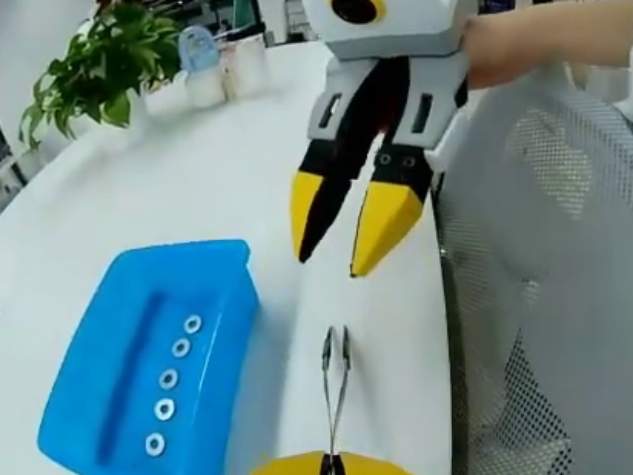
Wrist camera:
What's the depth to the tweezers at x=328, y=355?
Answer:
Looks like 19.6 centimetres.
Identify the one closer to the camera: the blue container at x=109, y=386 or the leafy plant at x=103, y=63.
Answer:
The blue container is closer.
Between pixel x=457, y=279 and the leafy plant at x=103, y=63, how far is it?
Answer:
I get 62.5 centimetres.
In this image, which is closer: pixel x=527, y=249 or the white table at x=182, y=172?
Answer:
Pixel x=527, y=249 is nearer the lens.
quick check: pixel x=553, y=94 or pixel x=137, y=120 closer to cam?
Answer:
pixel x=553, y=94
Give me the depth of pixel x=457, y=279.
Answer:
It's 25.3 centimetres away.
